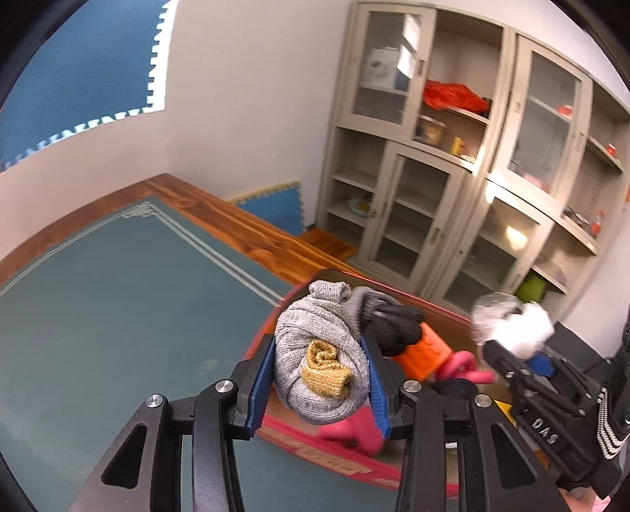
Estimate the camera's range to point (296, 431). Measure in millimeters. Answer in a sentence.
The estimated depth of point (296, 431) from the camera is 130 millimeters.
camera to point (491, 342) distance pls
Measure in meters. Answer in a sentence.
Relative to the camera, point (491, 342) sits at a depth of 0.151 meters.
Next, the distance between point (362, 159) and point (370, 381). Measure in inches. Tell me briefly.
Point (362, 159) and point (370, 381) sit about 65.5 inches from each other.
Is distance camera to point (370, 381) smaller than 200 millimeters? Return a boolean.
True
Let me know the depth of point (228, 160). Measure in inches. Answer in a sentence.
From the viewpoint of this photo, point (228, 160) is 32.5 inches away.
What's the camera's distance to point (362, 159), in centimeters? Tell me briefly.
The range from the camera to point (362, 159) is 149.9 centimeters.
